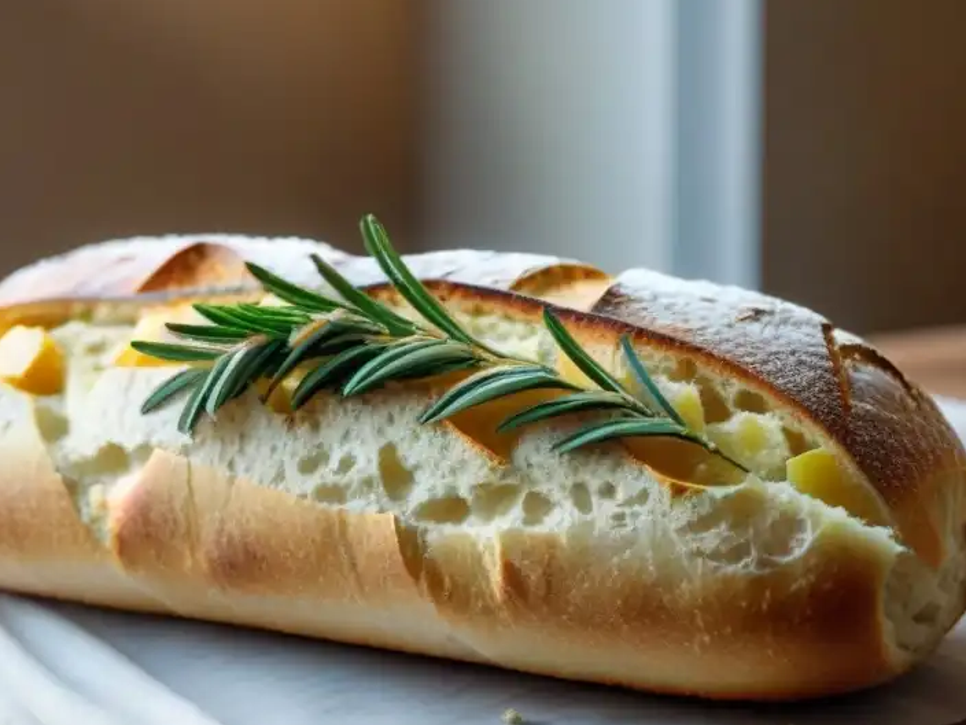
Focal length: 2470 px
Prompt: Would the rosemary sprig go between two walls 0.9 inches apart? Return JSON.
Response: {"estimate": false}

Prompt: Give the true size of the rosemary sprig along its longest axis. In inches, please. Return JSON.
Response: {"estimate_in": 5.1}

